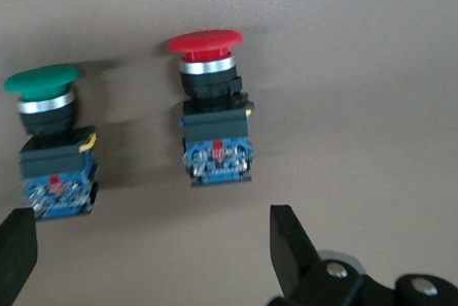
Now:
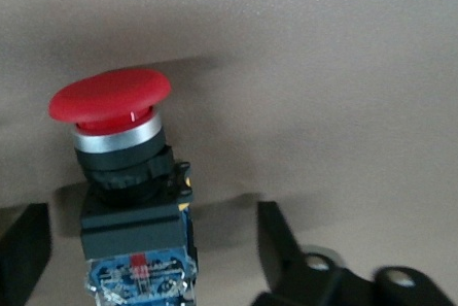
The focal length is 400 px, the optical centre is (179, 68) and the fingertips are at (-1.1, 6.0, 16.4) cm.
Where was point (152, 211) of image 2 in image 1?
[228, 114]
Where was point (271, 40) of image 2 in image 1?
[304, 17]
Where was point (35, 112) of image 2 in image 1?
[146, 57]
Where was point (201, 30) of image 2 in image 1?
[257, 8]
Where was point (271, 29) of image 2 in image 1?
[304, 9]
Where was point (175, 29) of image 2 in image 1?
[241, 6]
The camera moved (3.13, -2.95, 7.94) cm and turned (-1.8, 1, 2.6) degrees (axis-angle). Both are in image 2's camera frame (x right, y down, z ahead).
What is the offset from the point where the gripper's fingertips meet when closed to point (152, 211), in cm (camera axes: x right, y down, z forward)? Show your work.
Match in image 1: (228, 114)
Lens distortion: small
With the camera's turn undone = (228, 114) rotated by (1.8, -1, -2.6) degrees = (223, 99)
Shift in y = 99 - 211 = -112 px
Pixels from centre = 99 - 68 = 31 px
Depth = (focal length · move down - pixels from centre · move ahead) / shift = (400 · (-2.95) - 31 · 7.94) / (-112) = (-1180 - 246.14) / (-112) = -1426.14 / (-112) = 12.7 cm
Right of the camera = (x - centre x) · depth / focal length = (152 - 179) · 12.7 / 400 = -0.9 cm
Down from the camera = (y - centre y) · depth / focal length = (211 - 68) · 12.7 / 400 = 4.5 cm
Offset = (right, down, depth) - fingertips = (-0.9, 4.5, 12.7) - (-1.1, 6.0, 16.4) = (0.2, -1.5, -3.7) cm
Would the fingertips close on that exact spot? maybe
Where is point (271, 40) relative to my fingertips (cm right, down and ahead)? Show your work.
Match in image 1: (304, 17)
Lens distortion: small
With the camera's turn undone = (304, 17) rotated by (1.8, -1, -2.6) degrees = (294, -1)
Shift in y = -1 - 40 = -41 px
Pixels from centre = -1 - 68 = -69 px
Depth = (focal length · move down - pixels from centre · move ahead) / shift = (400 · (-2.95) - (-69) · 7.94) / (-41) = (-1180 - (-547.86)) / (-41) = -632.14 / (-41) = 15.4 cm
Right of the camera = (x - centre x) · depth / focal length = (271 - 179) · 15.4 / 400 = 3.5 cm
Down from the camera = (y - centre y) · depth / focal length = (40 - 68) · 15.4 / 400 = -1.1 cm
Offset = (right, down, depth) - fingertips = (3.5, -1.1, 15.4) - (-1.1, 6.0, 16.4) = (4.6, -7.1, -1.0) cm
Would the fingertips close on that exact spot? no
